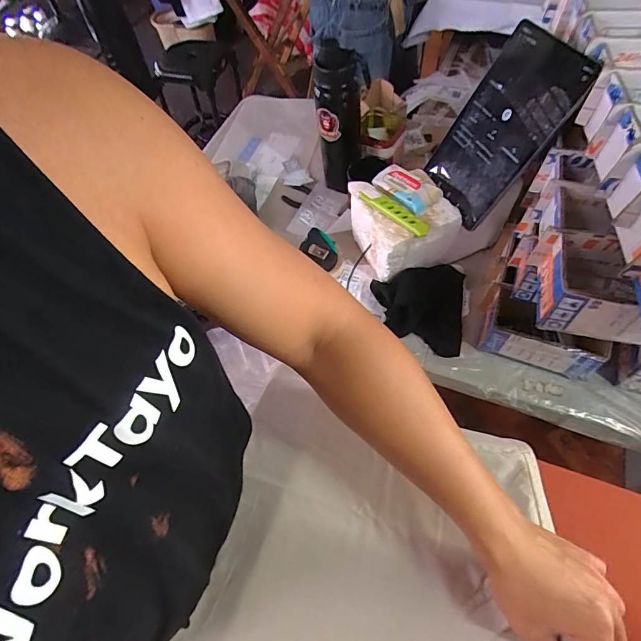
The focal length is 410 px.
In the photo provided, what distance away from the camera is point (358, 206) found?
0.70 m

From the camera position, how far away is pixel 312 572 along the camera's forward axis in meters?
0.40

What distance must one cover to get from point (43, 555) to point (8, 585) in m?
0.02

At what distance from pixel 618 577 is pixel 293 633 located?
12.03 inches

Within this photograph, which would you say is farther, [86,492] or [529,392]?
[529,392]

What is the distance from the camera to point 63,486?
19.4 cm

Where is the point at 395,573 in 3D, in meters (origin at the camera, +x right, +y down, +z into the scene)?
(0.072, 0.243, 0.393)

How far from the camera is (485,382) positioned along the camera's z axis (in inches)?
24.68

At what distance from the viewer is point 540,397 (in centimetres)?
60.6

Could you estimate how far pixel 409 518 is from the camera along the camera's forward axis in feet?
1.37

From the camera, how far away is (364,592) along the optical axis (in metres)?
0.39

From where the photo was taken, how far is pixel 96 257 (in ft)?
0.64

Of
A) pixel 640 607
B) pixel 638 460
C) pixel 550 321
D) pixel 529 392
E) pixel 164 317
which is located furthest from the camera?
pixel 638 460

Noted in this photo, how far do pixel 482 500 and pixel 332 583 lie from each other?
177 millimetres

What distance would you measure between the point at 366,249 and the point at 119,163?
55.6cm

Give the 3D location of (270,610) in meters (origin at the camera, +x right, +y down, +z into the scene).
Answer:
(-0.047, 0.276, 0.390)

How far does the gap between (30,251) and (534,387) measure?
63.8cm

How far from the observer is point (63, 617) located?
204mm

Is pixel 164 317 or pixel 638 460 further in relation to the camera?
pixel 638 460

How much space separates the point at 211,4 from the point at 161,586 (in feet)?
6.48

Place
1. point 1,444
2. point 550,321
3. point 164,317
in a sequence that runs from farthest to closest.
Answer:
point 550,321, point 164,317, point 1,444

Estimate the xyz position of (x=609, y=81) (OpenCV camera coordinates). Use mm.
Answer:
(340, -281, 482)

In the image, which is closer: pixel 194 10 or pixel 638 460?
pixel 638 460
